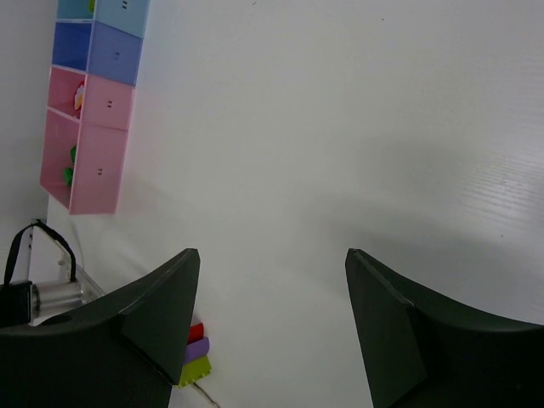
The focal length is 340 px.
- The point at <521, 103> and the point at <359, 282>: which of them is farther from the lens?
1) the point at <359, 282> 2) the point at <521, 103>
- 2
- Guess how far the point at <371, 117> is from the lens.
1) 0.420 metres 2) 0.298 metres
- 2
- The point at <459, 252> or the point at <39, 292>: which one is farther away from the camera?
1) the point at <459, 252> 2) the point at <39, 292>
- 2
